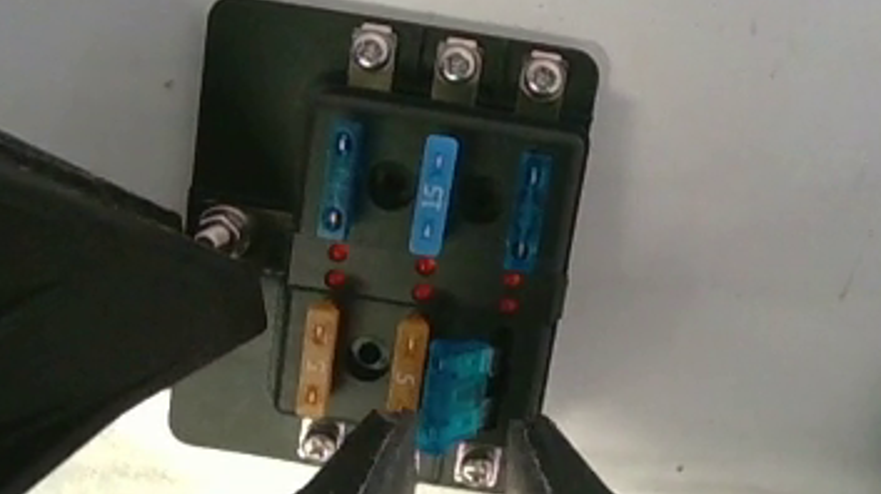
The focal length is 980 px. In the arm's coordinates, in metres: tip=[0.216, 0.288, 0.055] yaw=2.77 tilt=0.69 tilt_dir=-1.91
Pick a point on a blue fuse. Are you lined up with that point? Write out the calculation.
Blue fuse: pixel (345, 153)
Spot straight below the gripper: (448, 394)
Error right in the picture ~ -0.016 m
Error up in the picture ~ 0.041 m
Picture right, in the arm's axes = (cos(yaw), sin(yaw)) = (cos(2.77), sin(2.77)) = (-0.932, 0.363)
Picture up, in the arm's axes = (-sin(yaw), cos(yaw)) = (-0.363, -0.932)
Move = error right * picture right + error up * picture up = -0.016 * (-0.932, 0.363) + 0.041 * (-0.363, -0.932) = (0.000, -0.044) m
Target = tip + move = (0.216, 0.288) + (0.000, -0.044) = (0.216, 0.244) m
Length of the move = sqrt(0.000**2 + (-0.044)**2) = 0.044 m
Lined up (within 0.02 m)? 0.044 >= 0.02, so no
